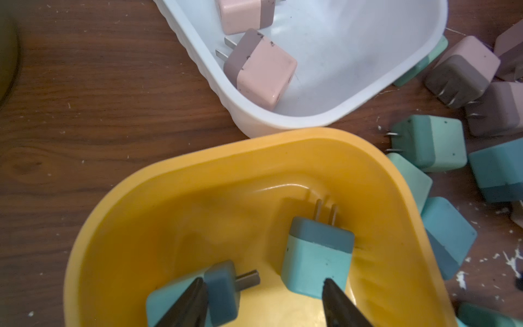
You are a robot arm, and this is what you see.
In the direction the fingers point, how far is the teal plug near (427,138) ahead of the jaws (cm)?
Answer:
8.3 cm from the fingertips.
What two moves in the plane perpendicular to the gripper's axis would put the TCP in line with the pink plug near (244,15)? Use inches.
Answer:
Shift 0.6 in to the left and 5.2 in up.
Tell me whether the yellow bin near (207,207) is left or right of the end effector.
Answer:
Left, I think.
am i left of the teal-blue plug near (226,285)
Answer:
no
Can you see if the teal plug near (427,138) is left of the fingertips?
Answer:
no
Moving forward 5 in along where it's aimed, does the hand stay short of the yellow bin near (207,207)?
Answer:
no
